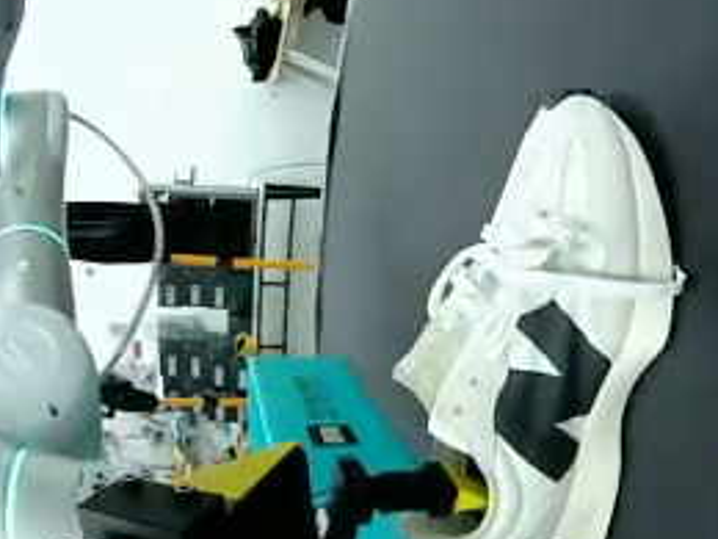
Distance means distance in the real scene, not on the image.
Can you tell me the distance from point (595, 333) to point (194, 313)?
120.44 inches

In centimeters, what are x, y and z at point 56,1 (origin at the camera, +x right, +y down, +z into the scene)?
(-187.2, -145.4, 282.3)

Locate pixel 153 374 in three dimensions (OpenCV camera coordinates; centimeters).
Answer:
(-127.4, 62.7, 336.2)

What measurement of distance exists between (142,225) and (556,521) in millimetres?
2412

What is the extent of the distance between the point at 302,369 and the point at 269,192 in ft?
7.626

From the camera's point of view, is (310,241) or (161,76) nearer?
(161,76)

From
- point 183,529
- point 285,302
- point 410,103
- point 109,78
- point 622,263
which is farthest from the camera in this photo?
point 285,302

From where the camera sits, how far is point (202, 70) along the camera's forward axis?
10.085 ft

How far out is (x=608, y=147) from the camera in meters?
0.259

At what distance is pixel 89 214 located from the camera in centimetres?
232.7

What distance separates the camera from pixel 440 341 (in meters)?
0.320

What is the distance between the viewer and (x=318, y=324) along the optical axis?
1150mm

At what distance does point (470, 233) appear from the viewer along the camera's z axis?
512 millimetres

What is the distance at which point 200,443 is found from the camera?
11.798ft

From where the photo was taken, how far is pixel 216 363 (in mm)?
3100

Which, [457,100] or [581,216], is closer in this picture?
[581,216]

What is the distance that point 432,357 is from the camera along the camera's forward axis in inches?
12.67

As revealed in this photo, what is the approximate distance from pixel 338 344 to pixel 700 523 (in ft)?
2.520

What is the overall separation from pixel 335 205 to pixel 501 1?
24.14 inches

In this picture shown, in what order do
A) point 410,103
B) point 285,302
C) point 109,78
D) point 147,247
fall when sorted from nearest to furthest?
point 410,103 < point 147,247 < point 109,78 < point 285,302

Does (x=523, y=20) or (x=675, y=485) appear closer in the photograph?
(x=675, y=485)

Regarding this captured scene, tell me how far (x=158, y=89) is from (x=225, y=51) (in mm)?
430

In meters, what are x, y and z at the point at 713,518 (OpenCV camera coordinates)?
(0.169, 0.131, 0.234)
